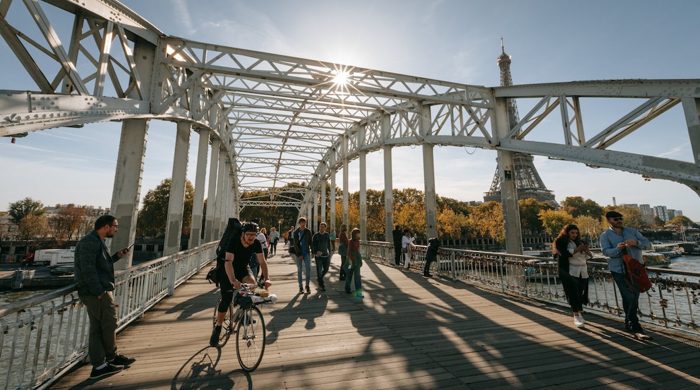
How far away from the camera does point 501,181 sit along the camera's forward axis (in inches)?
425

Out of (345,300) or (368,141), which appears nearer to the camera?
(345,300)

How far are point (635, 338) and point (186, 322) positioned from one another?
7.43m

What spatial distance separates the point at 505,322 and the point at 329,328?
10.5 ft

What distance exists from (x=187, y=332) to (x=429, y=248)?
7.86 metres

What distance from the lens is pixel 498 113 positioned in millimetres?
11203

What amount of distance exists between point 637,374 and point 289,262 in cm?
1395

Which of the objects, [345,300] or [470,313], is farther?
[345,300]

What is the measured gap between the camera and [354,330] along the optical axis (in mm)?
5137

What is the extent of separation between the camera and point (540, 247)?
6500cm

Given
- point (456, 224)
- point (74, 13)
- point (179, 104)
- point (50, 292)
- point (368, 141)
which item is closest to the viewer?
point (50, 292)

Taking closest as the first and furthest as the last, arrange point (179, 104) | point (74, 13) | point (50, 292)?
point (50, 292) → point (74, 13) → point (179, 104)

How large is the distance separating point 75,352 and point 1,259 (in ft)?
201

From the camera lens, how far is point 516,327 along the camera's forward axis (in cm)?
518

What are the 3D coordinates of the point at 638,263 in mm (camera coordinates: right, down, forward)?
(4218, 1009, 4391)

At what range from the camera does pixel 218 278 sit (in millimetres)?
4352

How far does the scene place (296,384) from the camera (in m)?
3.31

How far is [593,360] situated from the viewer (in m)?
3.86

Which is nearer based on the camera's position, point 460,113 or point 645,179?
point 645,179

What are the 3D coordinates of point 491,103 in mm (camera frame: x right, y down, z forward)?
(5324, -3427, 11281)

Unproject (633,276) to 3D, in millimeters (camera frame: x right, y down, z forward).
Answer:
(4171, 1193, 4414)

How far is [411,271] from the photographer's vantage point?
11789 millimetres

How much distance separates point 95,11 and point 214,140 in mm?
10934
